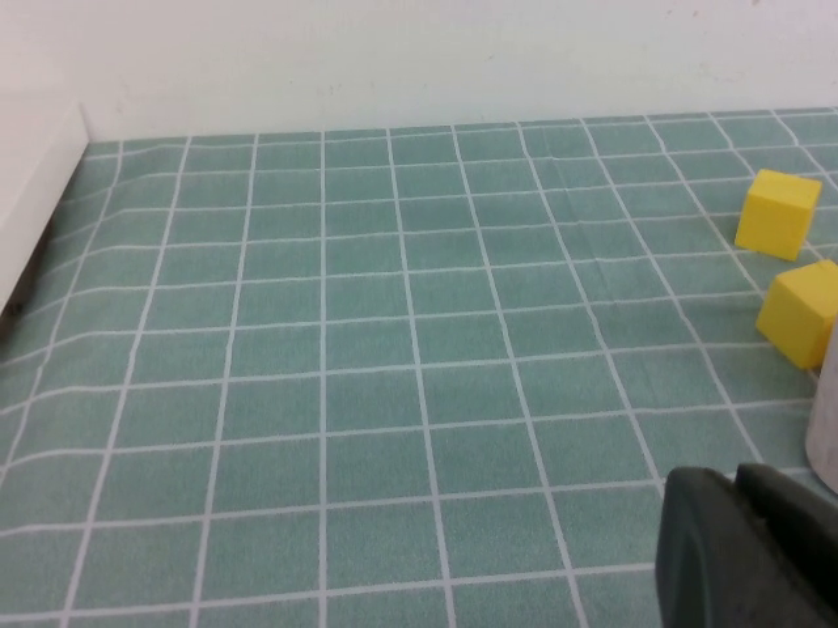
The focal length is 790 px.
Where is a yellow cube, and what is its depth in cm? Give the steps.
Position in the image: (781, 202)
Endpoints: (767, 252), (788, 175)
Size in the image = sqrt((788 - 767)^2 + (252 - 175)^2) = 80 px
Actual size ≈ 5.0 cm
Depth = focal length * actual size / size in the image = 790 * 5.0 / 80 = 49.4 cm
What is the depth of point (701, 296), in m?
0.475
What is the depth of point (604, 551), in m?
0.336
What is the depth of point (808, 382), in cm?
41.4
